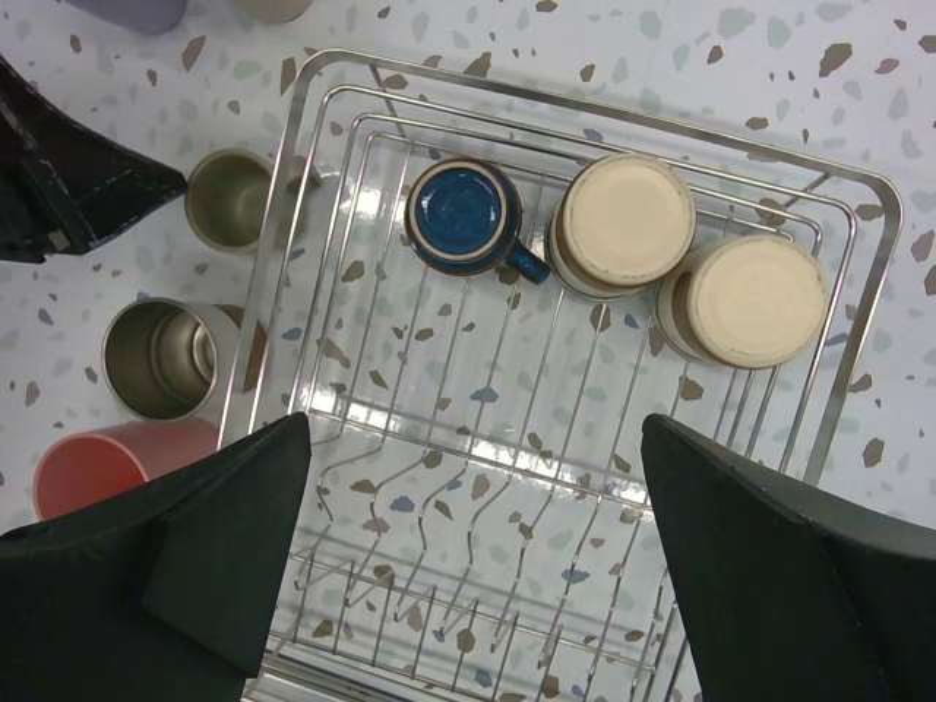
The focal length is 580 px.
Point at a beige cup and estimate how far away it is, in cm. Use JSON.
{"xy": [629, 220], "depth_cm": 28.1}
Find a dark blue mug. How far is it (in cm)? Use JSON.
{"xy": [457, 212], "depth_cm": 29.5}
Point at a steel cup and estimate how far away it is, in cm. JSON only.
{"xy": [161, 359], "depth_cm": 39.8}
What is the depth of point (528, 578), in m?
0.42
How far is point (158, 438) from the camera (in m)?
0.36
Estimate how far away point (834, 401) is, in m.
0.28
